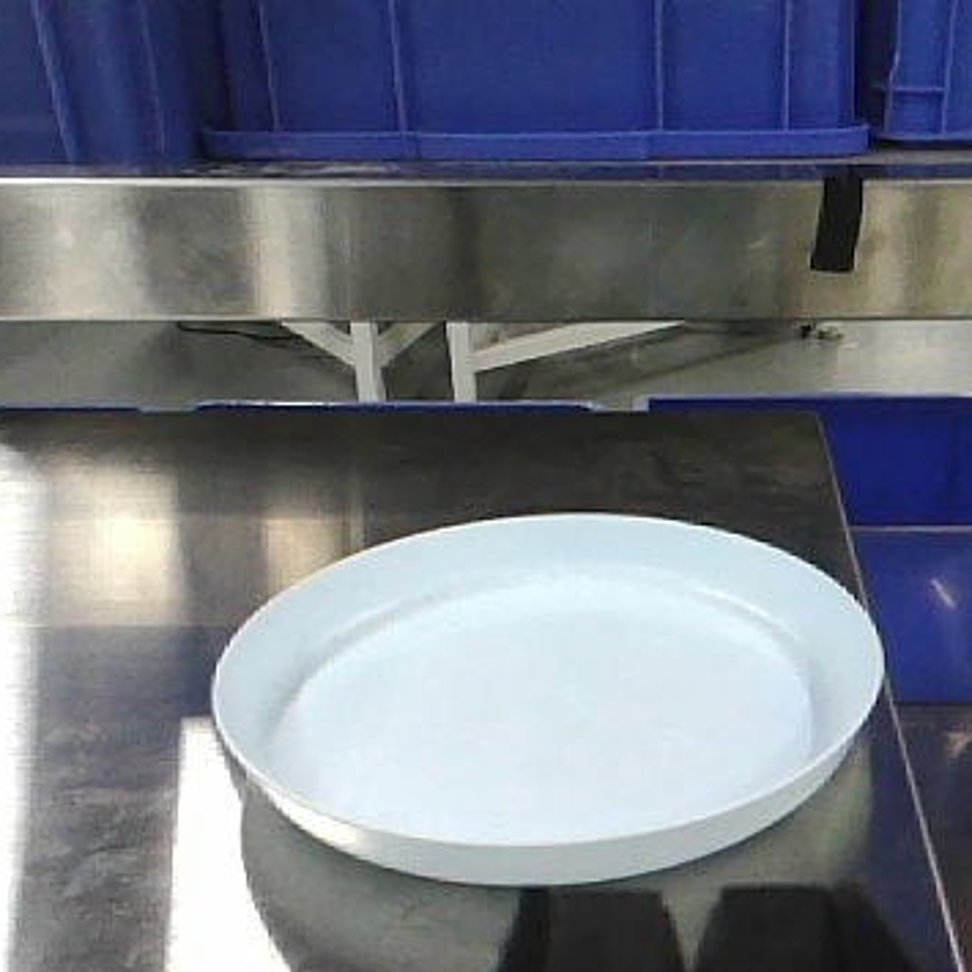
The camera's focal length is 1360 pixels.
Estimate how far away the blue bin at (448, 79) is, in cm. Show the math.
Real span ~ 34.3 cm
Edges: (228, 79), (852, 79)
Span in pixels = 852 - 228 = 624 px
Depth = focal length * real span / span in pixels = 1360 * 34.3 / 624 = 74.8 cm
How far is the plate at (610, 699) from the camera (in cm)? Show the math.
Real span ~ 17.8 cm
Edges: (214, 699), (874, 699)
Span in pixels = 874 - 214 = 660 px
Depth = focal length * real span / span in pixels = 1360 * 17.8 / 660 = 36.7 cm
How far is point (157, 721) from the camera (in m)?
0.395
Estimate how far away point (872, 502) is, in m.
1.160
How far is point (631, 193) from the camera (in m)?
0.572
